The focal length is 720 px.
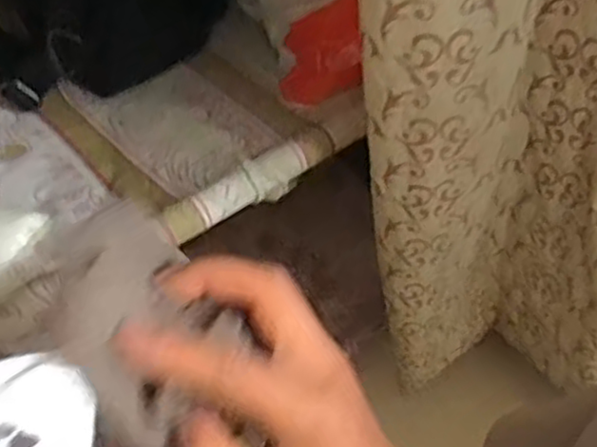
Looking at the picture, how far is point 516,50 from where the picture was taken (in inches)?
17.94

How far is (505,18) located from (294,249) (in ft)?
1.878

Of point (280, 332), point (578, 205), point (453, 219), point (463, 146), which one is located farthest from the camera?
point (578, 205)

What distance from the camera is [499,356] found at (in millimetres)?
843

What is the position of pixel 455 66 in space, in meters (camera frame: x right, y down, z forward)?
(0.095, -0.093, 0.437)

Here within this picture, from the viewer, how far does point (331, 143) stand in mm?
541

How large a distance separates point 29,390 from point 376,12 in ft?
0.888

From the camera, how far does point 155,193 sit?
0.554 m

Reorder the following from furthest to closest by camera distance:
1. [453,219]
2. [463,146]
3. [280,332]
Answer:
[453,219]
[463,146]
[280,332]

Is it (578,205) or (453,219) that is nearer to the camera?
(453,219)

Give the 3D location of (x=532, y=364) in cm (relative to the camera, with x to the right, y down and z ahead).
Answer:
(26.7, 16.2, 80.4)

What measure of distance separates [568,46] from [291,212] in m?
0.532

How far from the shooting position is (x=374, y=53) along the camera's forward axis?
0.436 metres

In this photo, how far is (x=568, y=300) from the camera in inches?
27.60

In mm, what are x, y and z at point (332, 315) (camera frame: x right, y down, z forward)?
(42, 116, 891)

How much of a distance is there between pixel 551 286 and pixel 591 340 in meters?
0.064

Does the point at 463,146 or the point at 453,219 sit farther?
the point at 453,219

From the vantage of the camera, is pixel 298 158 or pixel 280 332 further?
pixel 298 158

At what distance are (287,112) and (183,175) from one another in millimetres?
100

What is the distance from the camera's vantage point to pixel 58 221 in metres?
0.536

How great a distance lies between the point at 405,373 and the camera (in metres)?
0.784

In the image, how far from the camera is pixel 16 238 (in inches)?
19.78

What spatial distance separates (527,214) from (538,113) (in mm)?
118
